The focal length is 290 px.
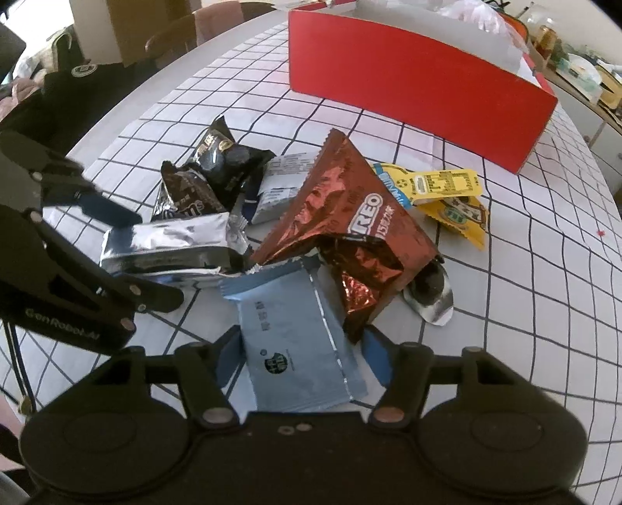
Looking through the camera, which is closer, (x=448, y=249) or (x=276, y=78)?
(x=448, y=249)

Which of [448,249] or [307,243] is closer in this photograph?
[307,243]

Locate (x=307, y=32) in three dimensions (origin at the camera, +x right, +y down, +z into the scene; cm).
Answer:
(0.2, -22.8, 21.8)

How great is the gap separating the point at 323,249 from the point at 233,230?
67mm

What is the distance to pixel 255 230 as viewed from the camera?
196 millimetres

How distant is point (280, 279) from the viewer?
0.140 metres

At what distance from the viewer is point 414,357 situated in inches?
3.22

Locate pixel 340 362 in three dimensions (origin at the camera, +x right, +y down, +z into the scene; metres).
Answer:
(0.016, 0.044, 0.126)

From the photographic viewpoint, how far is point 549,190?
0.230 meters

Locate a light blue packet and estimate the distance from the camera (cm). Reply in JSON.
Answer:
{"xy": [296, 350], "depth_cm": 12.7}

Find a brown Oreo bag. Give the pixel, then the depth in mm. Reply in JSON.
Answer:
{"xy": [350, 218], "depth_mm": 131}

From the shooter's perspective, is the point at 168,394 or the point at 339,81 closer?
the point at 168,394

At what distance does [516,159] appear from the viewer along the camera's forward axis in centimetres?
22.2

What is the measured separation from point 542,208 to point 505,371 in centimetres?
24.9

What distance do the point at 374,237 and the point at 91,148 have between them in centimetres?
34.6

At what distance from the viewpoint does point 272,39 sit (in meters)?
0.410

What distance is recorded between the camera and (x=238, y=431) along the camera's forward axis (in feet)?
0.168

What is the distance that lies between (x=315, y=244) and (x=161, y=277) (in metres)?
0.096

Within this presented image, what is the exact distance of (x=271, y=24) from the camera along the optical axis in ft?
1.576
